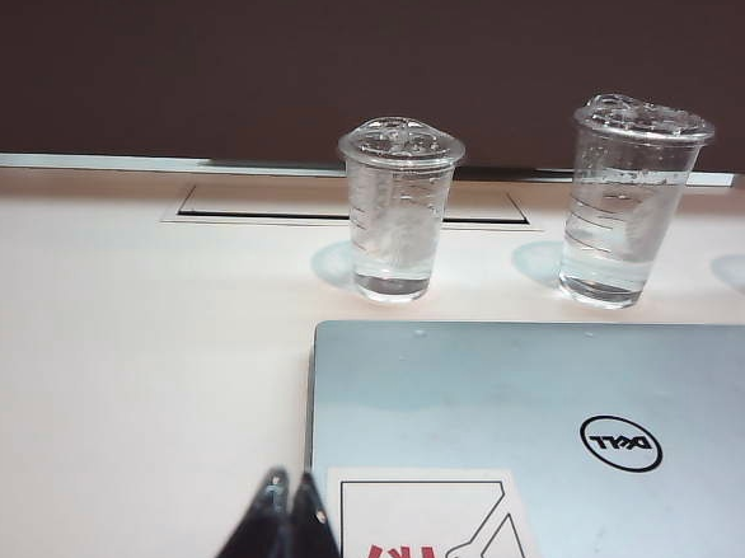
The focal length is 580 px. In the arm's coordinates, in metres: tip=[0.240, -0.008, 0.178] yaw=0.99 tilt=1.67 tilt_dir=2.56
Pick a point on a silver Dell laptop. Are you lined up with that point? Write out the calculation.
Silver Dell laptop: pixel (613, 423)
Spot straight below the gripper: below the image
Gap right in the image ≈ 0.156 m
Gap up in the image ≈ 0.186 m
Image right, in the arm's axes = (cos(yaw), sin(yaw)) = (cos(0.99), sin(0.99)) = (0.549, 0.836)
Image up, in the arm's axes = (-sin(yaw), cos(yaw)) = (-0.836, 0.549)
Move = gap right × image right + gap up × image up = 0.156 × (0.549, 0.836) + 0.186 × (-0.836, 0.549) = (-0.070, 0.233) m
Target = tip + move = (0.240, -0.008) + (-0.070, 0.233) = (0.170, 0.225) m
Length of the move = √((-0.070)² + 0.233²) = 0.243 m
Lined up (within 0.02 m)? 0.243 ≥ 0.02, so no
